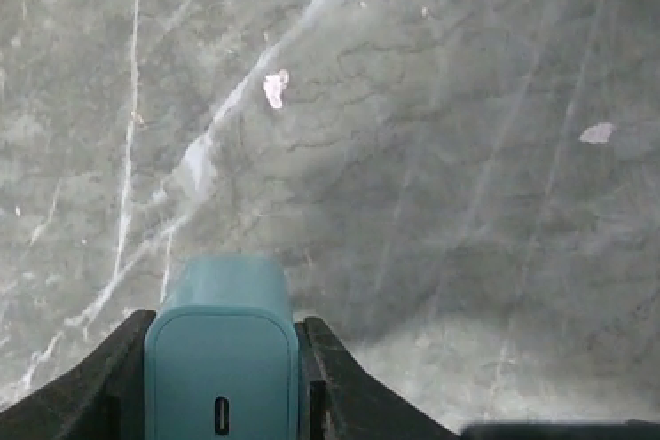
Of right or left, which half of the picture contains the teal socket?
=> Left
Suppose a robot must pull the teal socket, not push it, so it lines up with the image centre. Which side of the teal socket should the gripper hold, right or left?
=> Right
